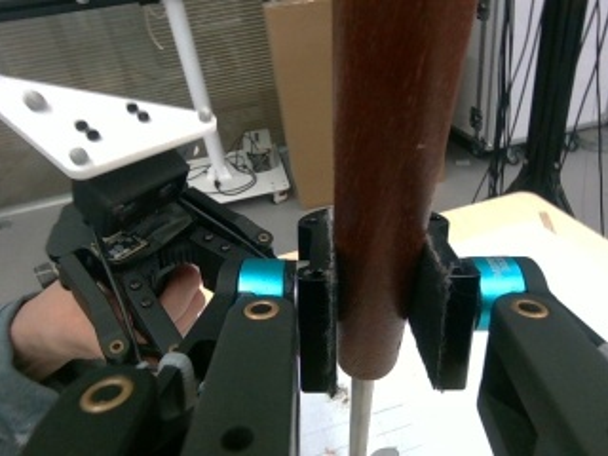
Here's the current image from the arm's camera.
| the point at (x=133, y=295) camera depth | 18 cm |
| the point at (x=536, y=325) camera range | 6 cm |
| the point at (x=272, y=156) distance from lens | 226 cm |
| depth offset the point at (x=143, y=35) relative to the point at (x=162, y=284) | 196 cm |
